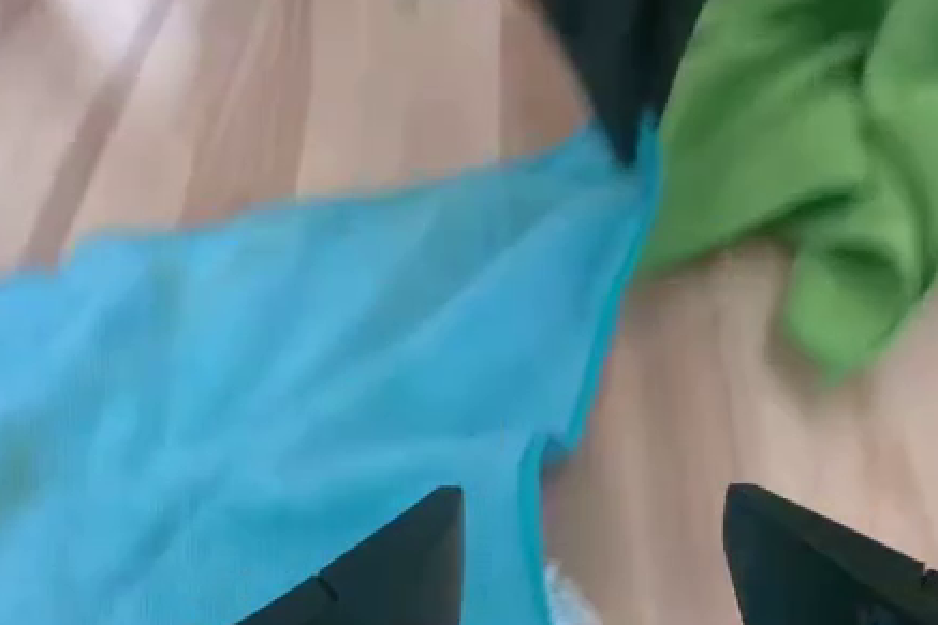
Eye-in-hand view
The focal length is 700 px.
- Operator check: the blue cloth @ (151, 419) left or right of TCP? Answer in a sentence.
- In the photo, the blue cloth is found to the left of the gripper.
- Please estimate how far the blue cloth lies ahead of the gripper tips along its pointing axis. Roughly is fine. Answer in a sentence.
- Along the tool axis, the blue cloth sits beyond the tool tip by 117 millimeters.
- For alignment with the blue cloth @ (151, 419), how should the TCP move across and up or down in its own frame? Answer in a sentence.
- To center the blue cloth @ (151, 419) on the tool axis, the gripper moves 136 millimeters left and 35 millimeters down.
